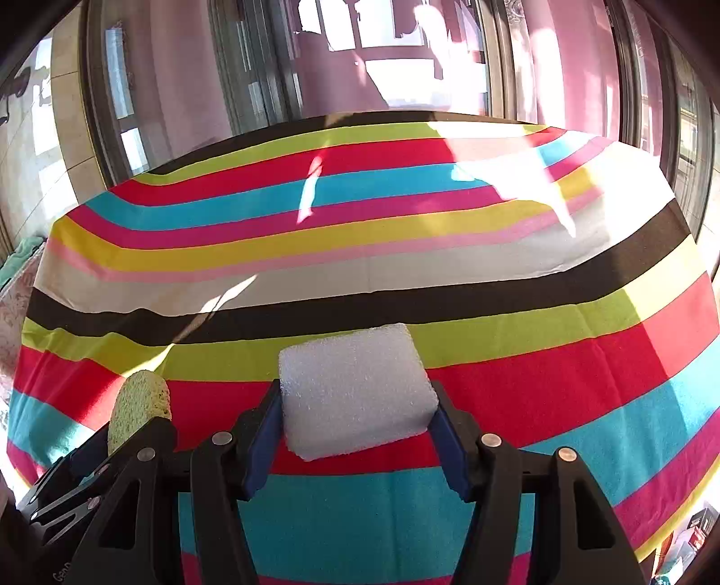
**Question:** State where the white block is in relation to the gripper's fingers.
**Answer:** The white block is between the gripper's two fingers.

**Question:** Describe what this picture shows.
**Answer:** A black gripper holds a white block over a colourful striped cloth, with a yellowish-green rounded object at the left and curtained windows in the background.

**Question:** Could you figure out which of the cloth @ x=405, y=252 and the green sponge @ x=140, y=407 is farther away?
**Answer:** the cloth

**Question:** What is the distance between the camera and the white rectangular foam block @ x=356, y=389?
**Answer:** ~10.3 cm

